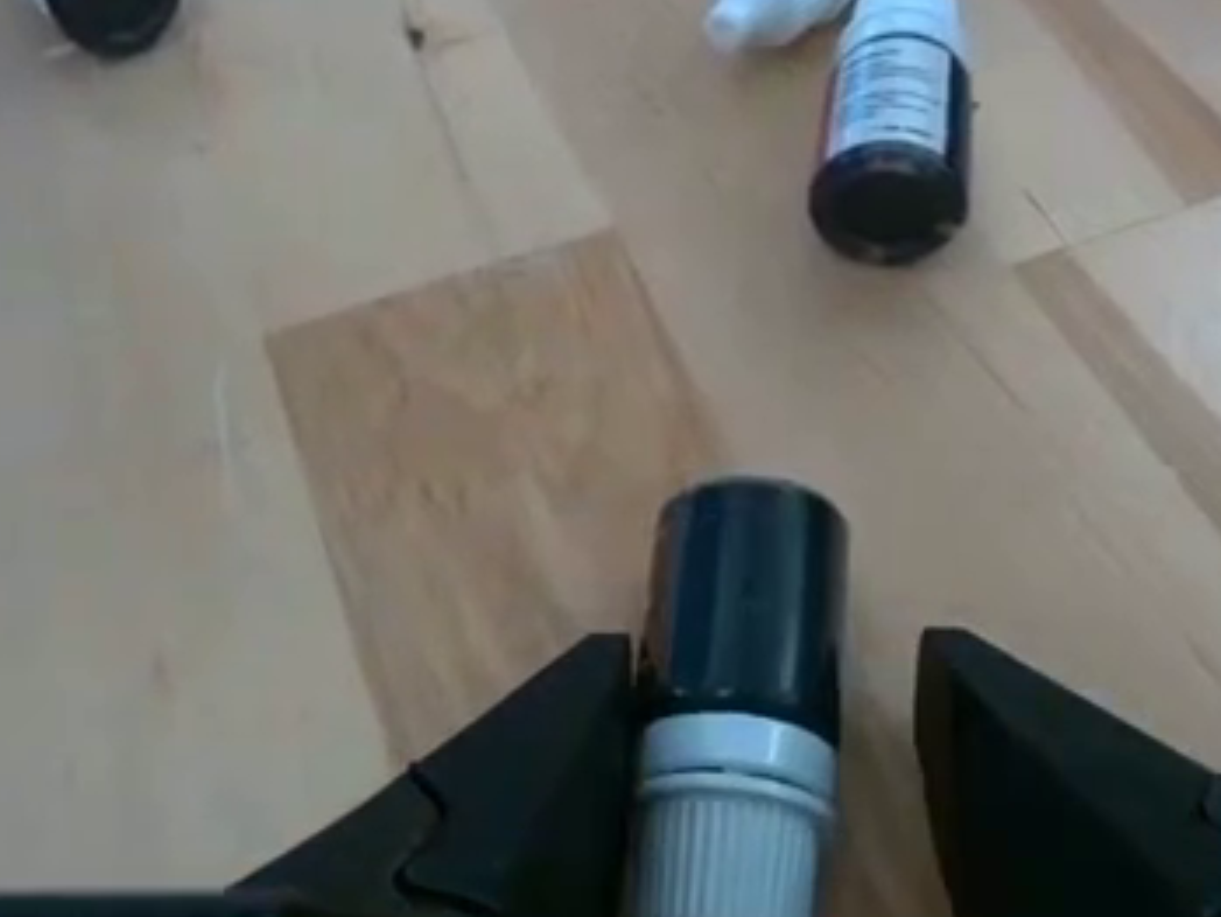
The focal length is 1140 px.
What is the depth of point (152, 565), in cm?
12.1
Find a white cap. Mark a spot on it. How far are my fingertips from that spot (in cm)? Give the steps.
Where the fingertips would meet: at (784, 688), depth ≈ 11.0 cm
White cap: at (736, 775), depth ≈ 9.2 cm
Ahead = object depth − fingertip depth = 9.2 − 11.0 = -1.8 cm
Right of the fingertips ≈ -0.5 cm
Down from the fingertips ≈ 0.4 cm
Distance = √(ahead² + right² + down²) = √((-1.8)² + (-0.5)² + 0.4²) = 1.9 cm
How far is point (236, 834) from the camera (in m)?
0.105
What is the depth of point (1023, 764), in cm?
8.0
